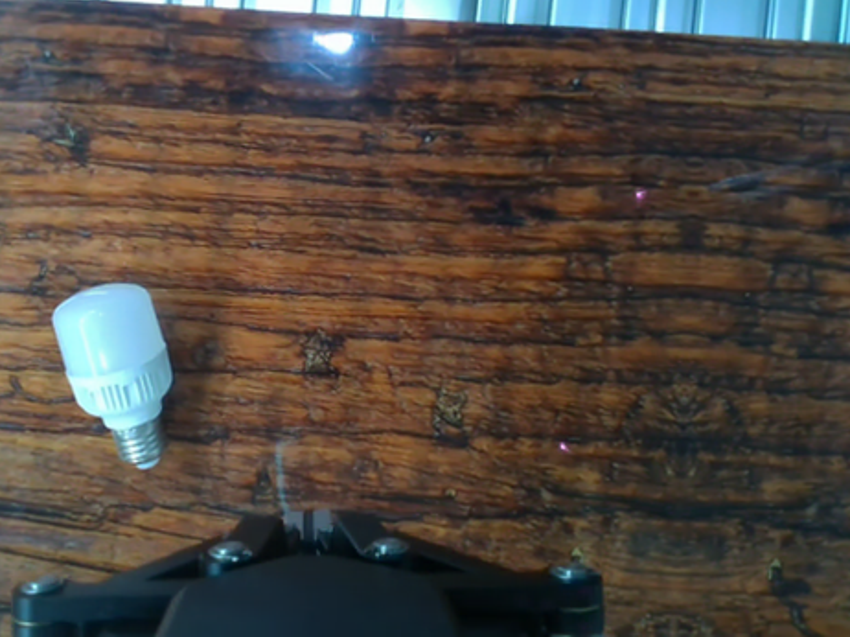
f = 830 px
the light bulb at pixel column 113, row 350 width (real) (centimeters) ... 4.7
physical length of the light bulb at pixel column 113, row 350 (centimeters) ... 9.7
